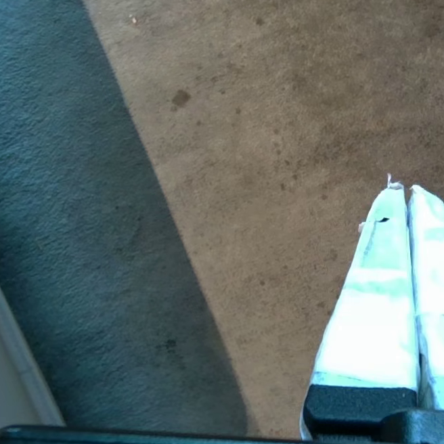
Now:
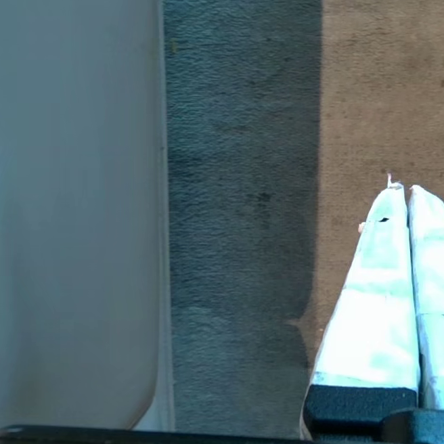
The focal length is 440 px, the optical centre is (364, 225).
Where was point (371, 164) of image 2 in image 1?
[250, 281]
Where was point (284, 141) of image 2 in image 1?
[167, 288]
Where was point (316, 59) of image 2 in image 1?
[164, 208]
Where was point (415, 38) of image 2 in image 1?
[241, 158]
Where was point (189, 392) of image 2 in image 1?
out of view
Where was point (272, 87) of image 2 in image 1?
[137, 247]
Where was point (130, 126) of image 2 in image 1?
out of view
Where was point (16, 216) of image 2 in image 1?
out of view
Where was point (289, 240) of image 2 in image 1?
[207, 372]
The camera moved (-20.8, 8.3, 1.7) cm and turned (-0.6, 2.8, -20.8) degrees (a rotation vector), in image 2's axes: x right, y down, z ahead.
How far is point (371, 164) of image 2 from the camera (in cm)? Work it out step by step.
In image 1: (250, 281)
Lens distortion: small
With the camera's turn undone = (250, 281) rotated by (0.6, -2.8, 20.8) degrees = (215, 229)
Shift in x = 215 - 371 = -156 px
Pixels from centre = 215 - 364 = -149 px
Depth = (focal length * move right - pixels from centre * move ahead) / shift = (440 * (-20.8) - (-149) * 1.7) / (-156) = (-9152 - (-253.3)) / (-156) = -8898.7 / (-156) = 57.0 cm
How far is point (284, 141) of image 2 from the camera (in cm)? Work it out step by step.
In image 1: (167, 288)
Lens distortion: small
With the camera's turn undone = (167, 288) rotated by (0.6, -2.8, 20.8) degrees = (132, 205)
Shift in x = 132 - 284 = -152 px
Pixels from centre = 132 - 364 = -232 px
Depth = (focal length * move right - pixels from centre * move ahead) / shift = (440 * (-20.8) - (-232) * 1.7) / (-152) = (-9152 - (-394.4)) / (-152) = -8757.6 / (-152) = 57.6 cm
